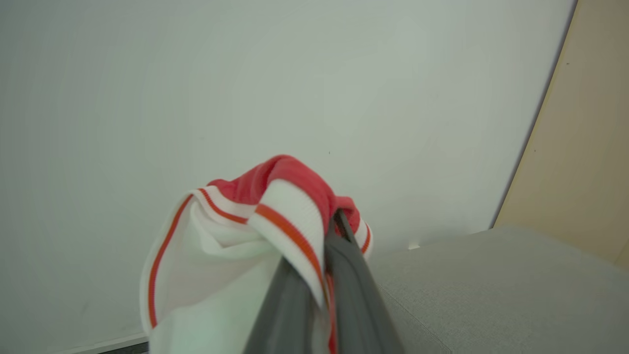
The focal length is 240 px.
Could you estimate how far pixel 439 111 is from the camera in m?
0.916

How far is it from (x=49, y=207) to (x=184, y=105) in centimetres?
33.1

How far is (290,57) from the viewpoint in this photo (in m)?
0.584

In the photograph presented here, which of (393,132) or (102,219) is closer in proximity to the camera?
(102,219)

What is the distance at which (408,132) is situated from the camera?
0.876 m

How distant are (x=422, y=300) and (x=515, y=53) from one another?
119.3 cm

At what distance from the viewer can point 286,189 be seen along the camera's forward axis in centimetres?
8.4

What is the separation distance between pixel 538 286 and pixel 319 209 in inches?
31.83

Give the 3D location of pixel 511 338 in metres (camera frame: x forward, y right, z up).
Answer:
(0.450, 0.390, -0.298)

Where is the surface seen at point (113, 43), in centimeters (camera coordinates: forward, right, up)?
(41.9, -36.9, 26.5)

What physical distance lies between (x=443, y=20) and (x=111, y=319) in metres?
1.309

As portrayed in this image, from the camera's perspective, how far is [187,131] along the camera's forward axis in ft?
1.735

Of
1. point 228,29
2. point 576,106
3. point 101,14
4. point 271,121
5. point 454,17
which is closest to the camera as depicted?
point 101,14

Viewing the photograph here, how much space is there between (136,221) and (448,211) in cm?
128.2

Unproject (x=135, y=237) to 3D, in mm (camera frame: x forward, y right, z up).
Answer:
(544, -415, -116)

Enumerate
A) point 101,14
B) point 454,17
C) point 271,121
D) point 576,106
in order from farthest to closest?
point 576,106 → point 454,17 → point 271,121 → point 101,14

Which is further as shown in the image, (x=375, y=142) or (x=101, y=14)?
(x=375, y=142)

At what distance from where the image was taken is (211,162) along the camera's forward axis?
576 millimetres

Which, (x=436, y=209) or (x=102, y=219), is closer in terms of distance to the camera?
(x=102, y=219)

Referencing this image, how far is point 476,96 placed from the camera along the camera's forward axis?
3.276 feet

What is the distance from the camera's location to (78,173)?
17.90 inches

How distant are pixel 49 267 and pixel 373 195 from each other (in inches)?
35.63

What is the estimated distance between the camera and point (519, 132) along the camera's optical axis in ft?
4.319
